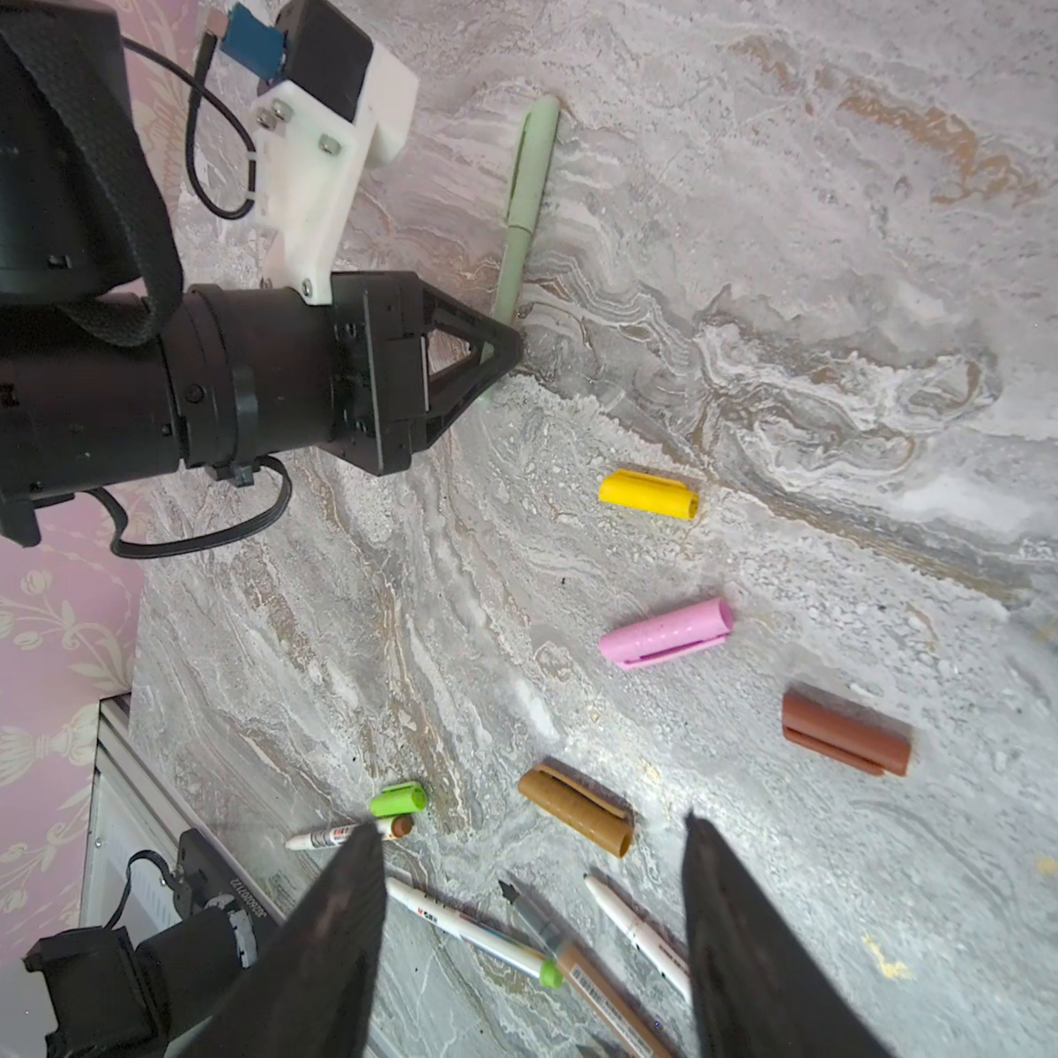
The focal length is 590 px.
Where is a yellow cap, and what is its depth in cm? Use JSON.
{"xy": [666, 497], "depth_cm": 24.4}
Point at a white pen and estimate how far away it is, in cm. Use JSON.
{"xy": [620, 912], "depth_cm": 26.1}
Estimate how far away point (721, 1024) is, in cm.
7.4
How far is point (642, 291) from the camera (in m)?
0.26
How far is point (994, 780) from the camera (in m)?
0.19
